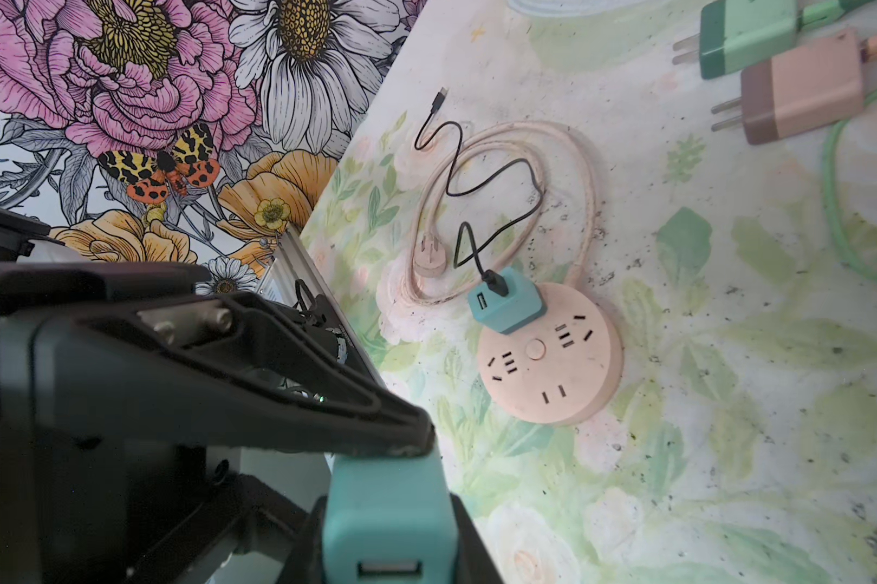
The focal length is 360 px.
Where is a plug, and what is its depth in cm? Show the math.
Location: (505, 301)
Edges: (474, 316), (533, 283)
Apparent span = sqrt((533 - 474)^2 + (316 - 283)^2) = 68 px
Actual span ≈ 4.7 cm
Distance = focal length * actual span / apparent span = 360 * 4.7 / 68 = 24.9 cm
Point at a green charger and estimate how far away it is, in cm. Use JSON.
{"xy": [751, 24], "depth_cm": 22.9}
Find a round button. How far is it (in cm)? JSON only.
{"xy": [534, 348], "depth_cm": 27.5}
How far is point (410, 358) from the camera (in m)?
0.402
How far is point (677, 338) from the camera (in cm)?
24.0
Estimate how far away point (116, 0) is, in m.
0.441
